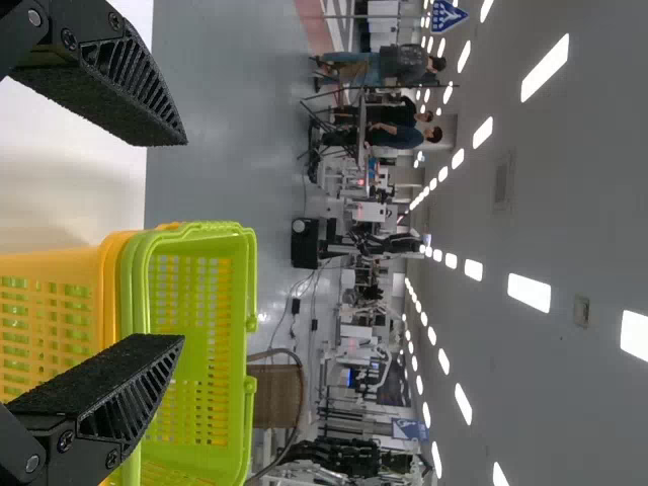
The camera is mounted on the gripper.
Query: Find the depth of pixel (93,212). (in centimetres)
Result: Maybe 52.9 cm.
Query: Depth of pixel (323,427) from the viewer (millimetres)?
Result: The camera is 7449 mm from pixel (323,427).
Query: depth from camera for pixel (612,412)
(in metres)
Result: 2.786 m from the camera.
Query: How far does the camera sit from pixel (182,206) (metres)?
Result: Estimated at 2.166 m.
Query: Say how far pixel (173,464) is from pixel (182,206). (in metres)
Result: 1.794 m or so.
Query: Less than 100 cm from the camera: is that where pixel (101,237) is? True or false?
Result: True.
